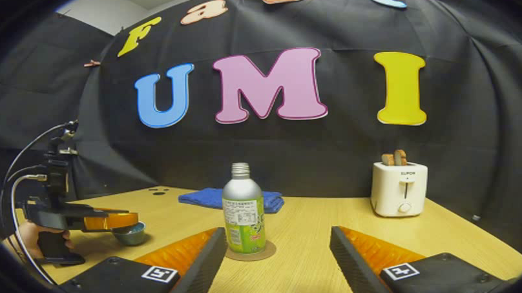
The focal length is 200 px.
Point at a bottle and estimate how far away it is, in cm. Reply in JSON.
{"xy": [241, 190], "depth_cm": 28.4}
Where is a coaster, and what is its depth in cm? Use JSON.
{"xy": [267, 252], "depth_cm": 30.7}
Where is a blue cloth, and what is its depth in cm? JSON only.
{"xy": [207, 198], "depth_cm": 59.3}
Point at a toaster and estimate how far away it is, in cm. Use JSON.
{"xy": [400, 181], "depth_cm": 38.8}
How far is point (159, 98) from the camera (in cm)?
67.6
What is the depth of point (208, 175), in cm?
72.1
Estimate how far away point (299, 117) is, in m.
0.58
